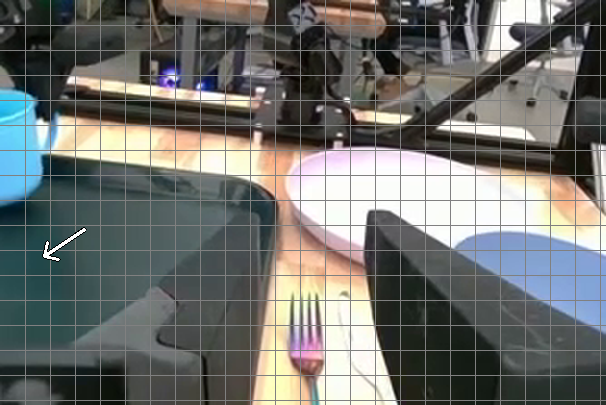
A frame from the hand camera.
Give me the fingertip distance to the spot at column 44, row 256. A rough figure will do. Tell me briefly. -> Close to 0.44 m.
